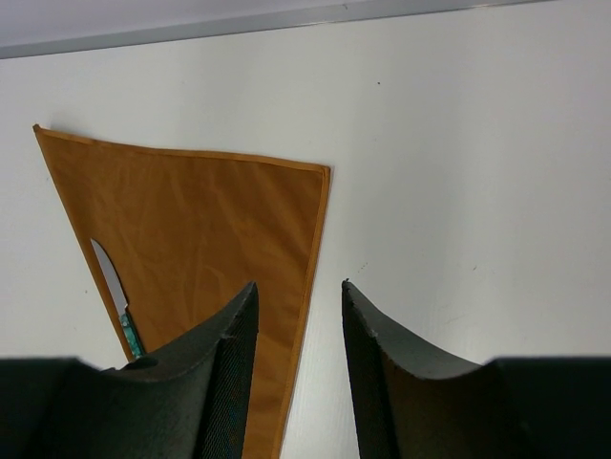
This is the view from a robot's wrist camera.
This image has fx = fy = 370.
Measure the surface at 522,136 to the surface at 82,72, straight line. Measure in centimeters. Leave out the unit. 60.0
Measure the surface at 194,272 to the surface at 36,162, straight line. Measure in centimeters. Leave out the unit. 33.8
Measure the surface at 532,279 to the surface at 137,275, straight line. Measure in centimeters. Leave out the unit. 43.7
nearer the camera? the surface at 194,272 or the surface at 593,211 surface at 593,211
